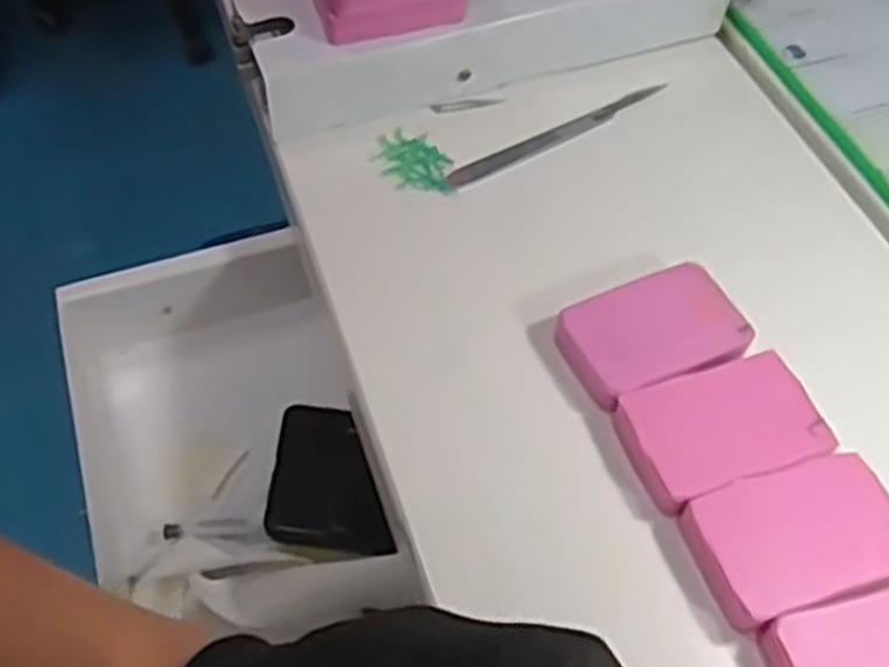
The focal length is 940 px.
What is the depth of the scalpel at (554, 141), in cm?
47.1
